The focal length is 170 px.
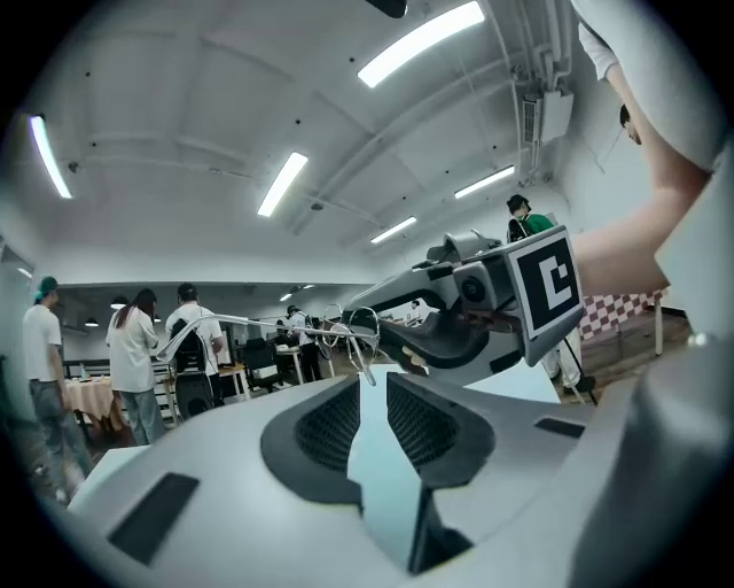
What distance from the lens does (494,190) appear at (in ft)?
10.775

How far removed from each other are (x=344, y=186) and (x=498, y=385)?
3.336m

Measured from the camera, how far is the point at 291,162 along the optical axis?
157.7 cm

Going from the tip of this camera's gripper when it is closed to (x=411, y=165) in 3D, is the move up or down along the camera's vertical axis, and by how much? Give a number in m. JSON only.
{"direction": "up", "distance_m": 2.389}

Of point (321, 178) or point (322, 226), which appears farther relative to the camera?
point (322, 226)

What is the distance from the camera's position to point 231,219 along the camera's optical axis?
2.748m

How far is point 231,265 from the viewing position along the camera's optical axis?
270.0 cm

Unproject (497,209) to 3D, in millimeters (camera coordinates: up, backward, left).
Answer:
(2034, -3539, -3181)

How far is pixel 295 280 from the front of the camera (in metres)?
3.719

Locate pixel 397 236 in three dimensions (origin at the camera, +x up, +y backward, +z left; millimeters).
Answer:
(1663, -5091, -831)

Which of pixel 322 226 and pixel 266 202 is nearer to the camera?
pixel 266 202

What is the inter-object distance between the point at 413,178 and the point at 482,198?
1991 millimetres

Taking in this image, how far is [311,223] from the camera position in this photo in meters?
3.835

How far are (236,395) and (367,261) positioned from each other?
196.21 inches

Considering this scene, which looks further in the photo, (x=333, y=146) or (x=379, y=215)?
(x=379, y=215)

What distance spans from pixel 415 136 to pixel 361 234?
2.772 meters

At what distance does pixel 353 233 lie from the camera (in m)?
4.751

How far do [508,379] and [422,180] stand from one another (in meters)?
3.869

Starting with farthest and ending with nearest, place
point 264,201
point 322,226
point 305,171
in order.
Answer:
point 322,226
point 305,171
point 264,201

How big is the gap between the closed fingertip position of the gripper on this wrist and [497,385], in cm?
48.6

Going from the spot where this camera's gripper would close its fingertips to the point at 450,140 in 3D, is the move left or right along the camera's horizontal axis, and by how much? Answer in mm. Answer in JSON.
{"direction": "right", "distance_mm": 1380}

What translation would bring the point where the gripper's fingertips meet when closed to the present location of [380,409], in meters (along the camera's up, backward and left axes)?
(-0.283, -0.326, -0.021)

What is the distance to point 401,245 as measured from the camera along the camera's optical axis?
528.1 centimetres

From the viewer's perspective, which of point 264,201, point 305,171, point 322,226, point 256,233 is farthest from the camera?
point 322,226

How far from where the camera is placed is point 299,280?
12.492ft

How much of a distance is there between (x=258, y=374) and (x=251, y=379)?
0.176m

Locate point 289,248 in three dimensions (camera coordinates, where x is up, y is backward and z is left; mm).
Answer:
(969, -3717, 1843)
